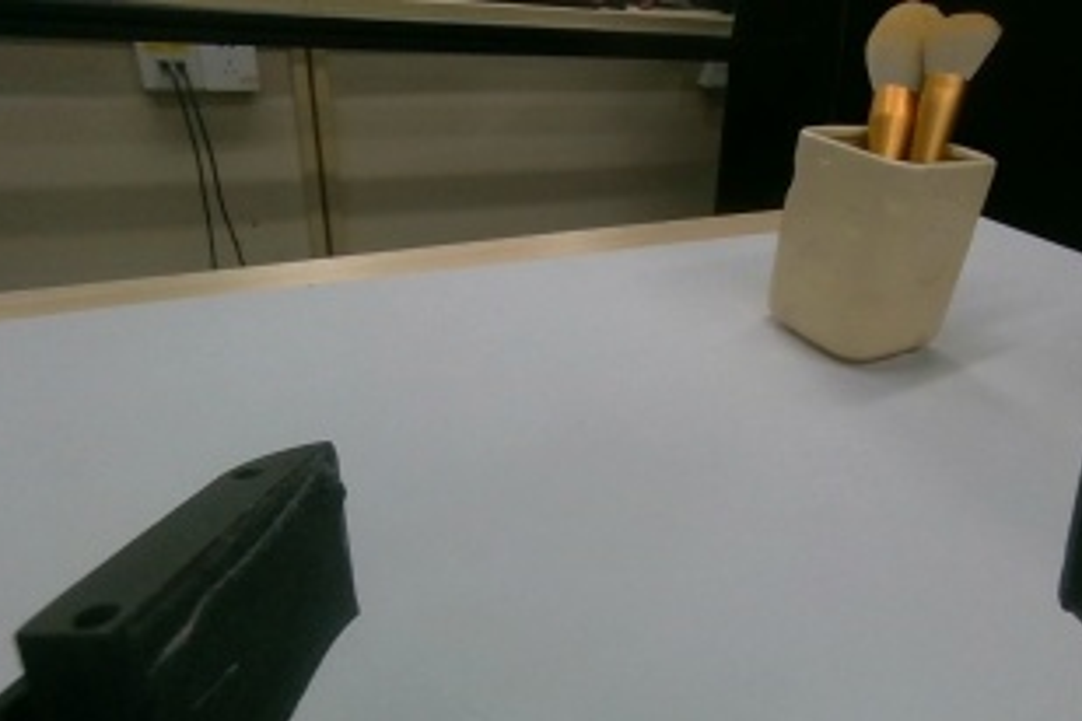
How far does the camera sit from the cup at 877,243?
Approximately 37.7 centimetres.

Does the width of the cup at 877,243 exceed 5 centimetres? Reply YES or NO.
YES

